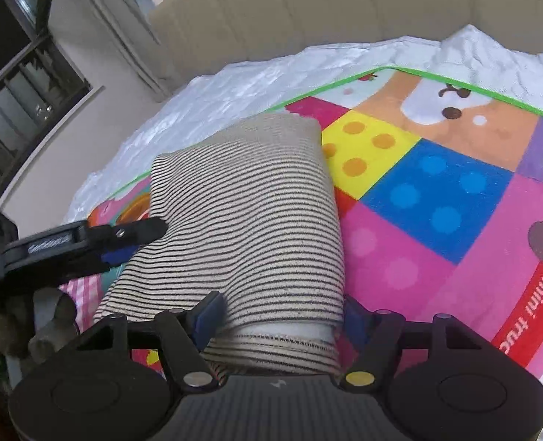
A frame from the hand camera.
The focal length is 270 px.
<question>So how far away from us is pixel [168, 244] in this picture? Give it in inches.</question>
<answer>About 6.5 in</answer>
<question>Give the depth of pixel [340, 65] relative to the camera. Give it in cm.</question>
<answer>About 39.9 cm</answer>
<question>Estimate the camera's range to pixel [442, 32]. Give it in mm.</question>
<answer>About 319 mm</answer>
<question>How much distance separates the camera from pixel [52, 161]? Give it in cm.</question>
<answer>About 115.7 cm</answer>
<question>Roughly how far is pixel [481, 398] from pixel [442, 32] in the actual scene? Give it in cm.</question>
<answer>About 51.9 cm</answer>
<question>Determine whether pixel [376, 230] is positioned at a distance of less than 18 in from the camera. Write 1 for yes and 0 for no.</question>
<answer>1</answer>
